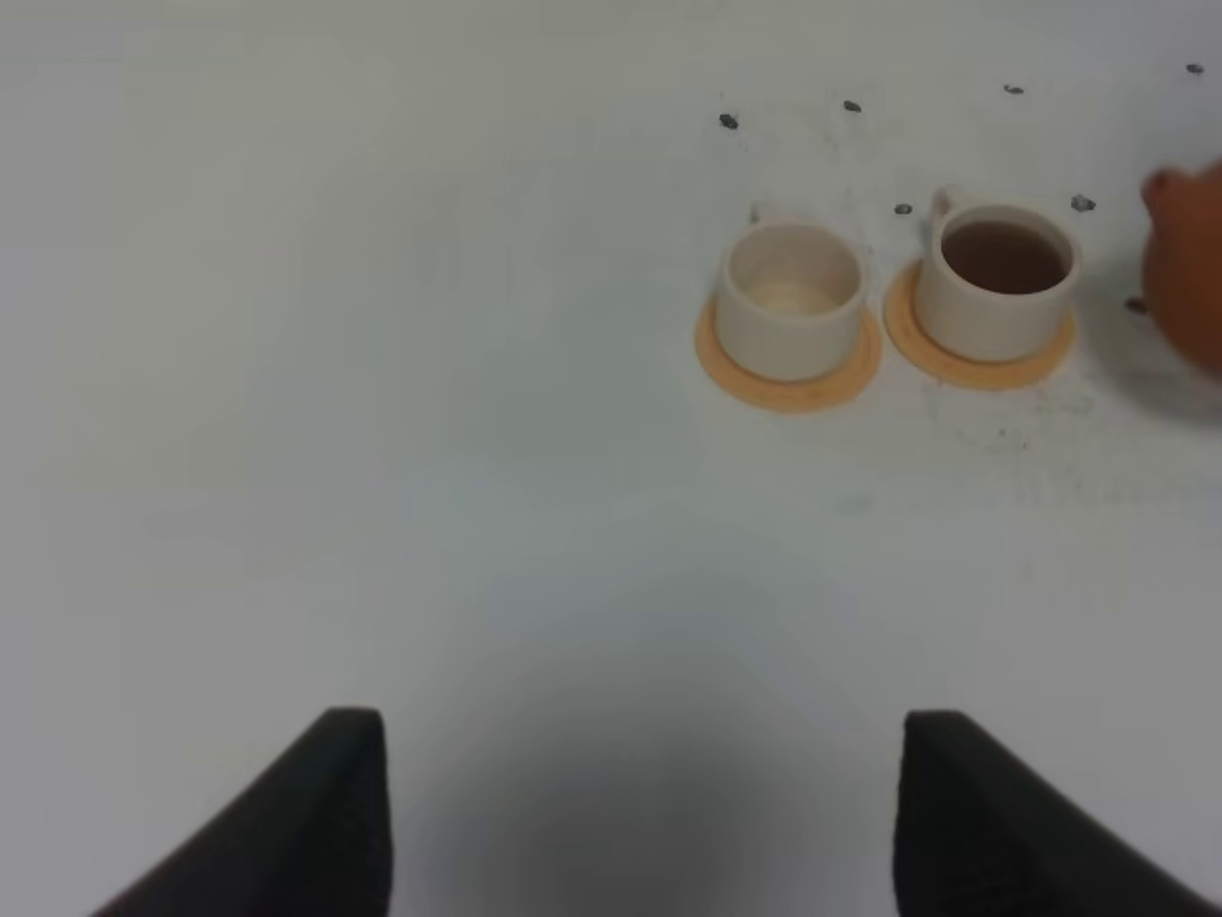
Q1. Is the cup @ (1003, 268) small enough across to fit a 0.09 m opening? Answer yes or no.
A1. yes

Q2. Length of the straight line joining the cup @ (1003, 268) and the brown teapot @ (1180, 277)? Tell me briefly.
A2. Around 0.082 m, point to point.

